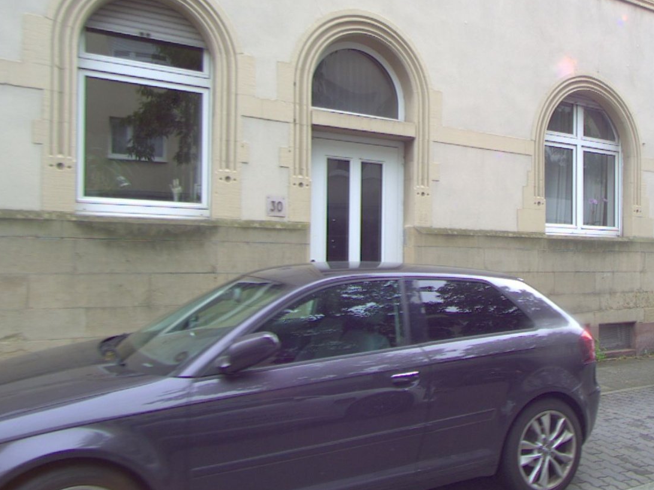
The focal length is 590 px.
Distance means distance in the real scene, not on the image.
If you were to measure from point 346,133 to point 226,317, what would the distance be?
422 centimetres

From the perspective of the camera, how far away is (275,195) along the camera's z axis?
618 cm

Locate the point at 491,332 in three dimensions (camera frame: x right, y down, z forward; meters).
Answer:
(0.97, 0.50, 3.36)

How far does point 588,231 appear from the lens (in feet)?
26.3

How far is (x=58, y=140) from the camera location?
5.44m

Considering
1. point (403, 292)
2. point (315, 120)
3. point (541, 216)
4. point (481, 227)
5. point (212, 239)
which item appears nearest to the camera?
point (403, 292)

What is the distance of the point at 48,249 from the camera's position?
17.4 ft

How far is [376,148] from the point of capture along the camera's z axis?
275 inches

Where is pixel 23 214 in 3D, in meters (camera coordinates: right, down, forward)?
(-2.50, -0.24, 5.30)

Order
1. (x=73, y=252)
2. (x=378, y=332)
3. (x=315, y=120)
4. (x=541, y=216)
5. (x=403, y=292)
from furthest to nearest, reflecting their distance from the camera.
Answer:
1. (x=541, y=216)
2. (x=315, y=120)
3. (x=73, y=252)
4. (x=378, y=332)
5. (x=403, y=292)

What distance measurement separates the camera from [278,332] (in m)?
4.50

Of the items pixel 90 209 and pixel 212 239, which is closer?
pixel 90 209

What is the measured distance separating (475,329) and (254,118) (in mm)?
3639

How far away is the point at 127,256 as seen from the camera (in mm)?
5588

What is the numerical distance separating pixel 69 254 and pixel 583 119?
7399 mm

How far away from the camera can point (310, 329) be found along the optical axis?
14.3 ft

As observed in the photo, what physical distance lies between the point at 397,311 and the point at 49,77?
3910 millimetres

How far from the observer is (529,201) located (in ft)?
25.1

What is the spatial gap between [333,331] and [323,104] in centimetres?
319

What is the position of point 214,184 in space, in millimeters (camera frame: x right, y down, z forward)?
(-1077, -566, 5979)

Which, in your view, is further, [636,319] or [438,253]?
[636,319]

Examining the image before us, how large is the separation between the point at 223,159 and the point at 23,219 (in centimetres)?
178
